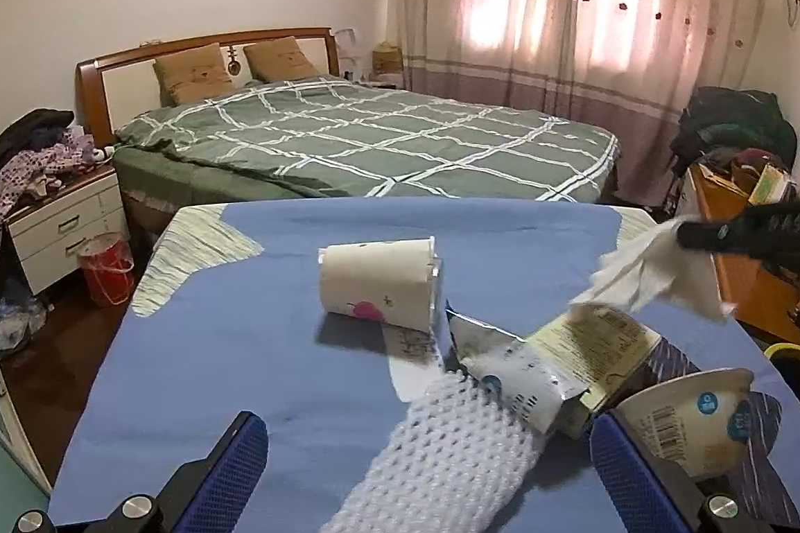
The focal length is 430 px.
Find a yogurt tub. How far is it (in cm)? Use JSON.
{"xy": [690, 423], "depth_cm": 18.8}
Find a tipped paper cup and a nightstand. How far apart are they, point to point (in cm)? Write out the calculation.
Tipped paper cup: at (380, 285), depth ≈ 31.1 cm
Nightstand: at (68, 222), depth ≈ 133.2 cm
Offset across the image ≈ 153.3 cm
Depth offset = 133.2 - 31.1 = 102.1 cm
Straight-line distance = √(offset across the image² + depth offset²) = √(153.3² + 102.1²) = 184.2 cm
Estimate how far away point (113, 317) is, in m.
1.438
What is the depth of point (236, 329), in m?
0.321
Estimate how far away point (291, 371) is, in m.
0.291
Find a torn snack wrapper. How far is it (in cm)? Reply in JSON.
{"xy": [538, 375], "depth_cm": 25.0}
